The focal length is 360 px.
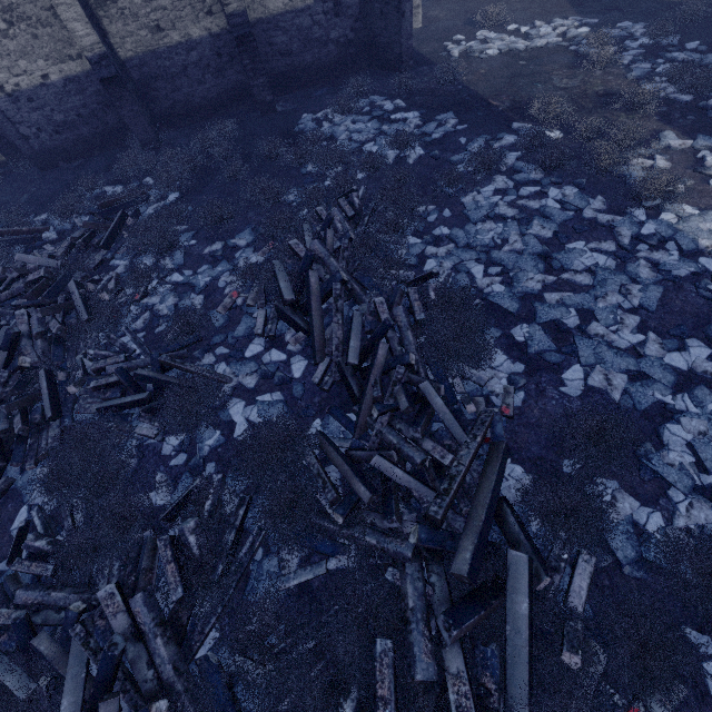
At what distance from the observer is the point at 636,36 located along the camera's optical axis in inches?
446

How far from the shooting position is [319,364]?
6.47 meters

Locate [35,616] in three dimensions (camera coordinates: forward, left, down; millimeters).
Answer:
(4781, 4311, 3504)

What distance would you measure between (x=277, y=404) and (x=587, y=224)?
23.9 ft

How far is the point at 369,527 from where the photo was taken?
475cm

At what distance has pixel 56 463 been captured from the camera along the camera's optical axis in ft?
19.7

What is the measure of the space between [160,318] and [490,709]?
8.41 meters

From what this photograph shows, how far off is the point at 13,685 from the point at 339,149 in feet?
39.4

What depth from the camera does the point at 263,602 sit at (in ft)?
14.3

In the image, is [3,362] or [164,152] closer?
[3,362]

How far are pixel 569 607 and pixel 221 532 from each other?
181 inches

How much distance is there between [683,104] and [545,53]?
16.2ft

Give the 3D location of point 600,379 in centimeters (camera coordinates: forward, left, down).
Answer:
(552, -379, 37)

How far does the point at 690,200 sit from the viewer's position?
689 cm

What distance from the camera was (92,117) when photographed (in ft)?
40.6

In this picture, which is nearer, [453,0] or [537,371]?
[537,371]

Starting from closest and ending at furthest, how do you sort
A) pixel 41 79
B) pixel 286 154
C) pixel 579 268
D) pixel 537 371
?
pixel 537 371 → pixel 579 268 → pixel 286 154 → pixel 41 79

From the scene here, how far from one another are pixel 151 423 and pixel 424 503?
4923 millimetres

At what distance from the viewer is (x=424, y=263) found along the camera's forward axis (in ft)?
24.9

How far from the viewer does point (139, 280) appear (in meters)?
8.45

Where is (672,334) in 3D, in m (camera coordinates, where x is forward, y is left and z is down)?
(5.79, -5.15, -0.35)

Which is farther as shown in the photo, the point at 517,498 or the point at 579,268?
the point at 579,268

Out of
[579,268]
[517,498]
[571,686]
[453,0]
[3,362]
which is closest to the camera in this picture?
[571,686]
